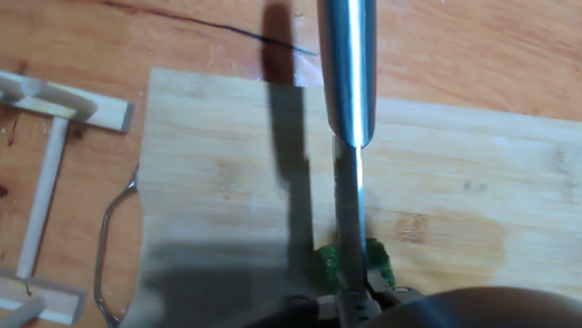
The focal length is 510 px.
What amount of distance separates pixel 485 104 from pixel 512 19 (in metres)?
0.064

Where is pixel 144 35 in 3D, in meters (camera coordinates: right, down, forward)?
(-0.098, -0.086, 0.339)

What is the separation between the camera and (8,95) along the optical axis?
1.016 feet

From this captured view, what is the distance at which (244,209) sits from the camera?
12.73 inches

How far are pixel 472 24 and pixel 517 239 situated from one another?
0.150 metres

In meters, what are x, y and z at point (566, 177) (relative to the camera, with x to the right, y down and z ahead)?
(0.182, 0.009, 0.347)

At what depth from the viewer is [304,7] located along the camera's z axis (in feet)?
1.152

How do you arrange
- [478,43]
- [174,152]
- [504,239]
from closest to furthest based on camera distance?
[174,152], [504,239], [478,43]

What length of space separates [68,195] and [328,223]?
17.0cm

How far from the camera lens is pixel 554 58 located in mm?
370

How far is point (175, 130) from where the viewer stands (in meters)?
0.321

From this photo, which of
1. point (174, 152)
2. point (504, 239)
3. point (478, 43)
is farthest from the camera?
point (478, 43)

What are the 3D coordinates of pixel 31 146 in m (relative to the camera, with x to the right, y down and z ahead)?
(-0.169, -0.011, 0.328)

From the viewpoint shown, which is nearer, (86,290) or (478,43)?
(86,290)

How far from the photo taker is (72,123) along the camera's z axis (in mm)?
331

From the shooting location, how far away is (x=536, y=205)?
0.344 meters

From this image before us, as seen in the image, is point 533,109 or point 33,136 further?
point 533,109

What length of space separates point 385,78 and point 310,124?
0.067 m

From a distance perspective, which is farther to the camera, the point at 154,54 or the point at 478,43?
the point at 478,43

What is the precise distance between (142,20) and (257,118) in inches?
4.04

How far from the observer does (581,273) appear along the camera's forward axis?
34.6cm

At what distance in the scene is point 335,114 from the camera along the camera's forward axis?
0.635 ft

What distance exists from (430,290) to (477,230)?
0.050 meters
